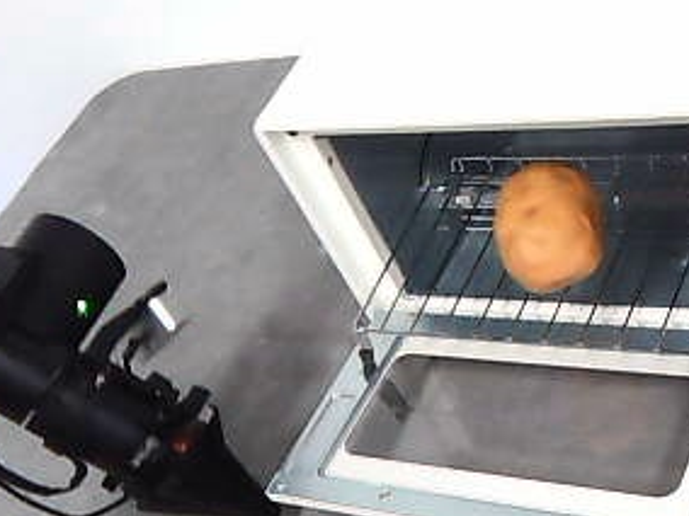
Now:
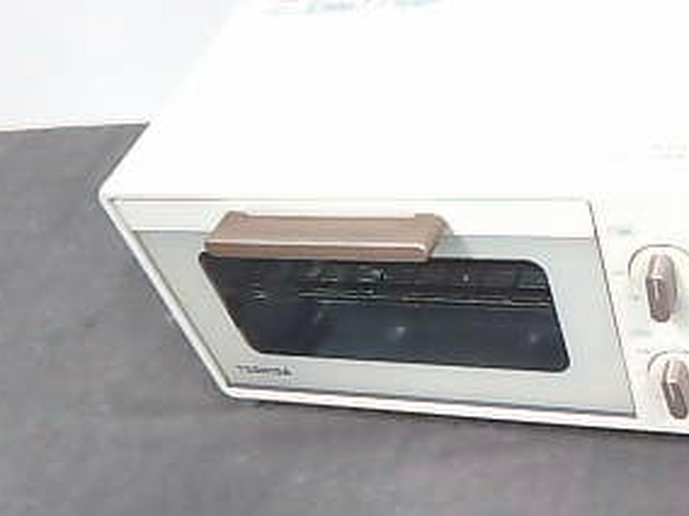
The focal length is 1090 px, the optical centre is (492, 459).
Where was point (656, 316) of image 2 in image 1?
out of view
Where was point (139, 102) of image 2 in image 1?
[289, 36]
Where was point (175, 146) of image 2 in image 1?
[326, 76]
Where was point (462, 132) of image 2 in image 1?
[615, 48]
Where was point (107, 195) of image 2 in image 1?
[262, 128]
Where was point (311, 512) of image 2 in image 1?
[459, 442]
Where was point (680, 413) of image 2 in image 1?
out of view
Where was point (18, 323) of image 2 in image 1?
[178, 258]
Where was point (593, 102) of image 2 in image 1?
out of view
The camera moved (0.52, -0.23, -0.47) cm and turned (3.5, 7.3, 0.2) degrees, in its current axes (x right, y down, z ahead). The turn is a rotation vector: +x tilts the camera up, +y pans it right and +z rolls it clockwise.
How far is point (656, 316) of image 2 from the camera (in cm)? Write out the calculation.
Same point in image 1: out of view, so can't triangulate
Estimated depth ≈ 56.7 cm
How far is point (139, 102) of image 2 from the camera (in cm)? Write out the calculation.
Same point in image 1: (289, 36)
Lens distortion: small
Without the rotation = (289, 36) rotated by (-3.5, -7.3, -0.2) degrees = (146, 100)
Disparity in x = 146 - 139 = 7 px, too small to triangulate
Estimated depth ≈ 103.6 cm
